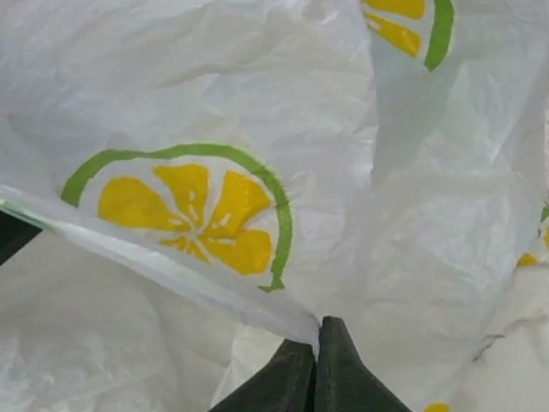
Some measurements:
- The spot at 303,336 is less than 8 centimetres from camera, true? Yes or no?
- no
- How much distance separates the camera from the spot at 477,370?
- roughly 25.7 centimetres
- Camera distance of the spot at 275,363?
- roughly 10.7 centimetres
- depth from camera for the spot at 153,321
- roughly 29.5 centimetres
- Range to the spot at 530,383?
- roughly 24.8 centimetres
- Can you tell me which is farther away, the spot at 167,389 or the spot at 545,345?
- the spot at 167,389
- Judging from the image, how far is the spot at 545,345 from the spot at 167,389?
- roughly 18.6 centimetres
